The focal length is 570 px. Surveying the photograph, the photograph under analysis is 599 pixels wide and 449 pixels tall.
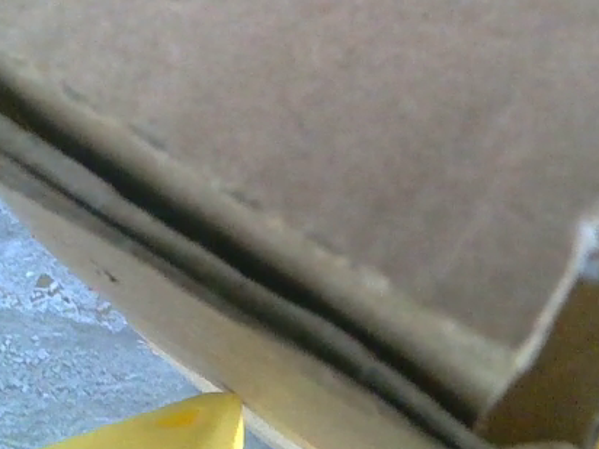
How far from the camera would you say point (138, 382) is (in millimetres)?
188

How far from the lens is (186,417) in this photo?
0.266 feet

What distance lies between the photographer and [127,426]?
0.256ft

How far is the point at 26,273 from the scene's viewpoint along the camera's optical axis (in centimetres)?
20.2

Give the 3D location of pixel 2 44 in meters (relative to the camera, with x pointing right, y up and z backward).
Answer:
(-0.026, 0.016, -0.050)

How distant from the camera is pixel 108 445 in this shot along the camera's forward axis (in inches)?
2.90

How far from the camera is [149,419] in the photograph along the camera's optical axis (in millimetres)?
81

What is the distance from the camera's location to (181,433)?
2.98 inches

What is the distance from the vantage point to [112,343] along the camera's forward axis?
0.193 metres

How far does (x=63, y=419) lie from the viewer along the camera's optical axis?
0.603 feet
